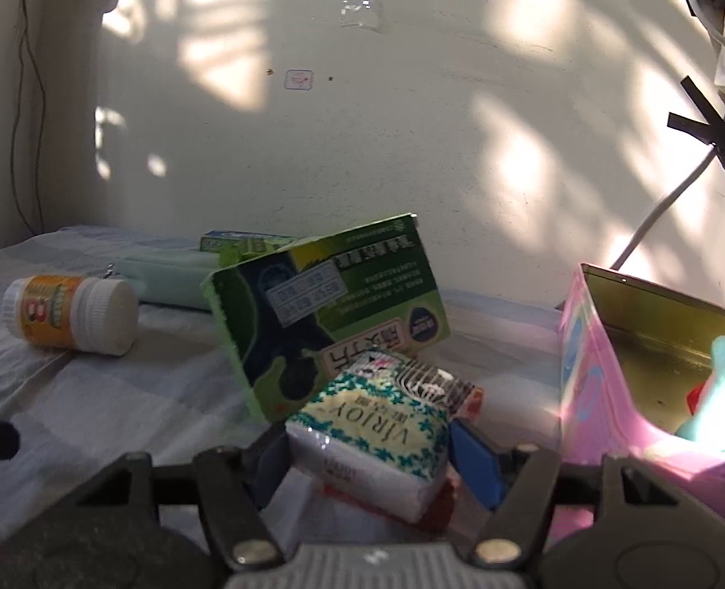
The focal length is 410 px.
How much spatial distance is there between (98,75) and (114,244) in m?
0.294

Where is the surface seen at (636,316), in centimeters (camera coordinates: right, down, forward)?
(28.1, 1.6, 35.7)

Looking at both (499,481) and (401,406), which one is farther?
(401,406)

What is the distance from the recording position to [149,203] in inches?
21.08

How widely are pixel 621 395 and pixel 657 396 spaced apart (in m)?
0.193

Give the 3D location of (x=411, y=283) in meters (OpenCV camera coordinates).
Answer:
(0.028, -0.006, 0.237)

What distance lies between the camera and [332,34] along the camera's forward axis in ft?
1.311

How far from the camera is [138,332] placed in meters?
0.275

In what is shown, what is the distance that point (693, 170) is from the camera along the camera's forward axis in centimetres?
33.9

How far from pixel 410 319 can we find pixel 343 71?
32.4 cm

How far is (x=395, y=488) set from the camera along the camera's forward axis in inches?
4.42

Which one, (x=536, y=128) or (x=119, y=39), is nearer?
(x=536, y=128)

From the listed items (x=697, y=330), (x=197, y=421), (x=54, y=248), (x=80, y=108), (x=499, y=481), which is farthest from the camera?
(x=80, y=108)

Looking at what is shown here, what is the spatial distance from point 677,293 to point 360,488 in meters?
0.391

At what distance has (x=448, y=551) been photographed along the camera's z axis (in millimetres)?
53

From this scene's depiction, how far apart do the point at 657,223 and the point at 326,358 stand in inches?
15.93

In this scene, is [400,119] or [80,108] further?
[80,108]

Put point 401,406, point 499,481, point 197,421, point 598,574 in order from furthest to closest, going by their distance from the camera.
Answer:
1. point 197,421
2. point 401,406
3. point 499,481
4. point 598,574

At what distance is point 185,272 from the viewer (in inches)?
12.14

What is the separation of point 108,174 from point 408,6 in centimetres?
48.7

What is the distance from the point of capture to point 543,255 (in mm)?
426

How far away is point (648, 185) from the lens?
0.364 m

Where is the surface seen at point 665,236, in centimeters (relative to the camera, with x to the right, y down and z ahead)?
(34.3, -7.6, 37.5)
